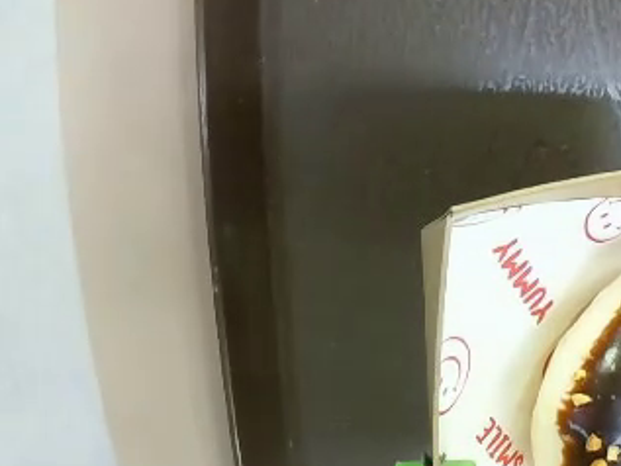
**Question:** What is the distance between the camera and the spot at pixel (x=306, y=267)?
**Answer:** 290mm

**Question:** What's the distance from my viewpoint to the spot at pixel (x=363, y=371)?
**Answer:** 298mm

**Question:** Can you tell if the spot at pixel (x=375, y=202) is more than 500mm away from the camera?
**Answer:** no

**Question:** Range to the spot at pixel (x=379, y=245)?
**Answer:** 283mm

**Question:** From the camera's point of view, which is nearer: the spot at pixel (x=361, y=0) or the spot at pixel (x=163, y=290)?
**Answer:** the spot at pixel (x=361, y=0)

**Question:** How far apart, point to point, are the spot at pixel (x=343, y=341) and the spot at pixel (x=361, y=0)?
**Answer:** 139mm

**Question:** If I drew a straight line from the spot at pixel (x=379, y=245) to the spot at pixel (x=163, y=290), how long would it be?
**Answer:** 96mm

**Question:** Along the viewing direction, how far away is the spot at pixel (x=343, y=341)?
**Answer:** 296mm

